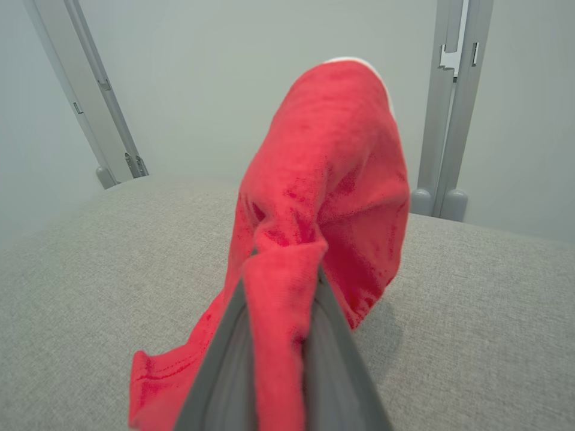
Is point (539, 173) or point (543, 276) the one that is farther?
point (539, 173)

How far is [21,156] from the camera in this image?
73.8cm

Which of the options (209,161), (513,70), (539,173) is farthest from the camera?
(209,161)

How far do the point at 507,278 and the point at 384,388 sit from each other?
0.15 meters

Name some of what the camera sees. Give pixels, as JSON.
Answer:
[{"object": "red cloth", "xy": [324, 197]}]

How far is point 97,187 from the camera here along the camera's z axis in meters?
0.98

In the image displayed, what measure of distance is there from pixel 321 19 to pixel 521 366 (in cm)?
57.9

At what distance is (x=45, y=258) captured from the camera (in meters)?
0.35

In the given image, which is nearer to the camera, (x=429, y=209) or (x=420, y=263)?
(x=420, y=263)

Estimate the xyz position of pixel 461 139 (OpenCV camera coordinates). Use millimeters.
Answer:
(314, -137, 549)

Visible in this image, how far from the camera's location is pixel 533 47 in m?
0.43

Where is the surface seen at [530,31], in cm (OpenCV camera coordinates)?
(34.9, -26.4, 42.6)

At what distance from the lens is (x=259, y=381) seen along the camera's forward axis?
6.0 cm

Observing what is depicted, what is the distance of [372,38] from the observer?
1.703 ft

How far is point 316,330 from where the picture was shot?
0.07 metres

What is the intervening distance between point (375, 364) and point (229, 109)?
0.70m

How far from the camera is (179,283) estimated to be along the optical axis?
27.5cm

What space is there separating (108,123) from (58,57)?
22.7 centimetres
